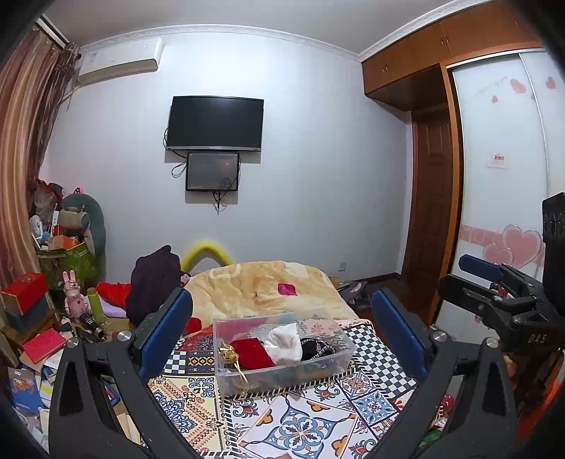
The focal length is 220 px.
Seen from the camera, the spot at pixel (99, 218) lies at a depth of 1.242m.
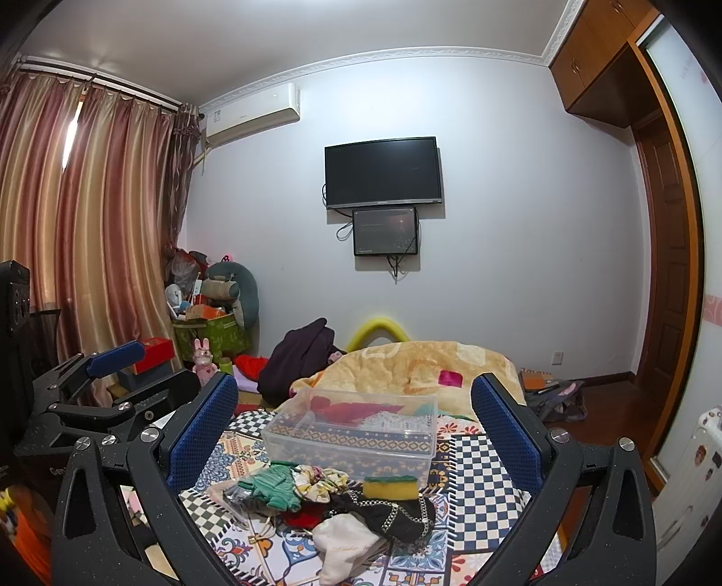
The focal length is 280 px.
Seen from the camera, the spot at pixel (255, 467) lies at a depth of 0.385m.
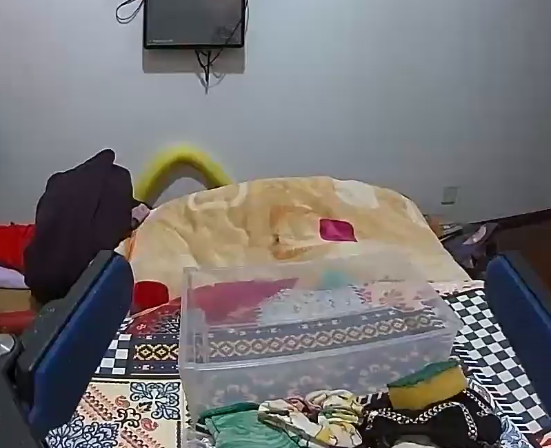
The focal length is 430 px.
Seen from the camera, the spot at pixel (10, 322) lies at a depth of 0.792m.
